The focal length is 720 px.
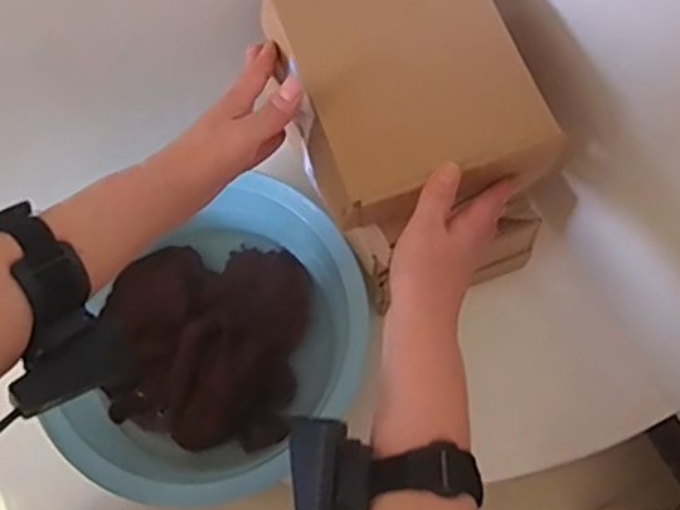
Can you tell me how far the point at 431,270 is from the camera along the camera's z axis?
438 millimetres

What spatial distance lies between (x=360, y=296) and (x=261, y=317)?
134 millimetres

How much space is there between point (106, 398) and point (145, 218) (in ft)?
0.987

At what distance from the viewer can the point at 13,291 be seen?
374 mm

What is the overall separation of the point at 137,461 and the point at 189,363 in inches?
3.76

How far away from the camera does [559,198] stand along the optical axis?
70.2cm

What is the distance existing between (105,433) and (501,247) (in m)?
0.388

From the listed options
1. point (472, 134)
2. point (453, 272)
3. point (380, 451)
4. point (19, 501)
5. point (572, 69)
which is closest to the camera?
point (380, 451)

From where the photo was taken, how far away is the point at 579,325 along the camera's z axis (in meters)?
0.683

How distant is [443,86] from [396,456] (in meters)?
0.288

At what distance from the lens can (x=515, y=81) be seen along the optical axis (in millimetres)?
535

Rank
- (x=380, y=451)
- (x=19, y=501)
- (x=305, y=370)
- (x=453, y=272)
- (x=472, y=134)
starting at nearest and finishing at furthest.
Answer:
1. (x=380, y=451)
2. (x=453, y=272)
3. (x=472, y=134)
4. (x=305, y=370)
5. (x=19, y=501)

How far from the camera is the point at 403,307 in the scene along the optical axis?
429 millimetres

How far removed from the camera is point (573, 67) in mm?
593

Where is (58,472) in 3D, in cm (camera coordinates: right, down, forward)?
(-31.6, 24.4, 82.0)

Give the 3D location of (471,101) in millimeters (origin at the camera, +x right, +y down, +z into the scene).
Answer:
(99, -116, 542)

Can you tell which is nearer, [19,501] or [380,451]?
[380,451]

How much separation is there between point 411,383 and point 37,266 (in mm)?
213

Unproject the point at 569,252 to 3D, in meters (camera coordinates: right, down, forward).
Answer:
(0.221, -0.003, 0.700)

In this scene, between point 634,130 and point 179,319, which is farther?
point 179,319

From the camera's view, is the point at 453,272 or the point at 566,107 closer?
the point at 453,272

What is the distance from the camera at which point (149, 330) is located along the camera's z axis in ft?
2.265

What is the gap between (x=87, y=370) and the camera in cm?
68.1
